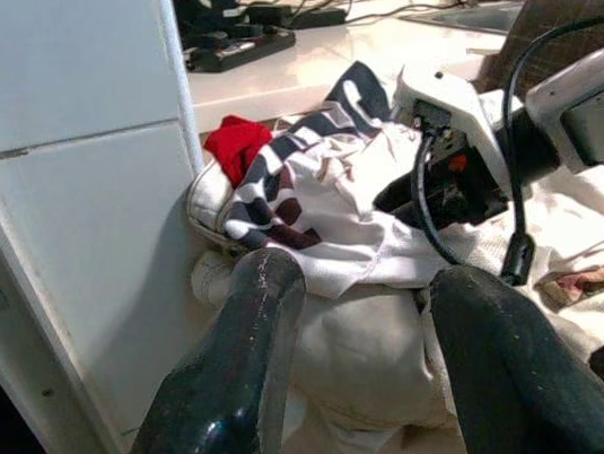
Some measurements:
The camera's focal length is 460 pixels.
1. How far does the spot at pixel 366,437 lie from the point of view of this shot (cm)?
35.0 cm
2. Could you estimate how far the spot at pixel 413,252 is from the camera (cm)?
28.3 cm
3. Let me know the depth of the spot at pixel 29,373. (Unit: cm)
38.9 cm
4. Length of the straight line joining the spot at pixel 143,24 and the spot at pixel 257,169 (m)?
0.123 m
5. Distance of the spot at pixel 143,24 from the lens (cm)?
29.9 cm
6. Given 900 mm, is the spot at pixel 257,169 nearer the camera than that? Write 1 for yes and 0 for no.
1
